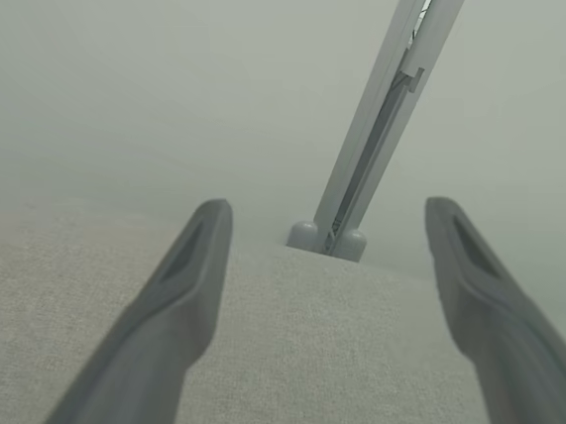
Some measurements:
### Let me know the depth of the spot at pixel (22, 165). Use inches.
I'd estimate 28.1 inches.

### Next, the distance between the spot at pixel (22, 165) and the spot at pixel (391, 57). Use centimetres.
53.2 centimetres

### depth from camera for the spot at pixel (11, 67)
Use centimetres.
64.2 centimetres, roughly.

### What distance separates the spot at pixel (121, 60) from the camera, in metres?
The spot at pixel (121, 60) sits about 0.630 metres away.

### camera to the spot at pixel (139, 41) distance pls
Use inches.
Roughly 24.2 inches.

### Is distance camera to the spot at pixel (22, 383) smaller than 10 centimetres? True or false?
False.

